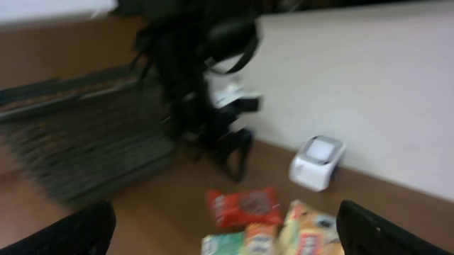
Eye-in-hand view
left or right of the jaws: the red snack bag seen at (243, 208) right
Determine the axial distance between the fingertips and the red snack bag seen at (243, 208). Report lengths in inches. approx. 11.4 inches
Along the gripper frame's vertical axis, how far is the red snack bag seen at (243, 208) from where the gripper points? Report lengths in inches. 11.0 inches down
